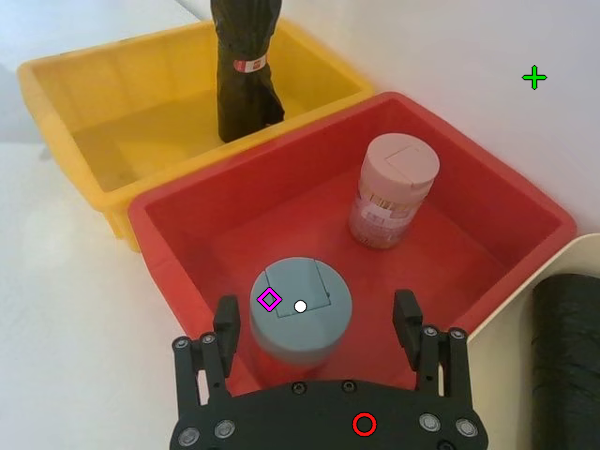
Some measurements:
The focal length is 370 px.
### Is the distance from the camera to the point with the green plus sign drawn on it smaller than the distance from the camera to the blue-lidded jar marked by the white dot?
No.

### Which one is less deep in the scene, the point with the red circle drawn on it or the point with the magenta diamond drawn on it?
Looking at the point with the red circle drawn on it and the point with the magenta diamond drawn on it, what sits nearer the lens is the point with the red circle drawn on it.

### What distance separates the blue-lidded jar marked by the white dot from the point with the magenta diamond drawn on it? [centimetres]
A straight line from the blue-lidded jar marked by the white dot to the point with the magenta diamond drawn on it would be 1.5 centimetres long.

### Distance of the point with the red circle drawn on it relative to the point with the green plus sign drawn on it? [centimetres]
Between the point with the green plus sign drawn on it and the point with the red circle drawn on it, the distance is 25.3 centimetres.

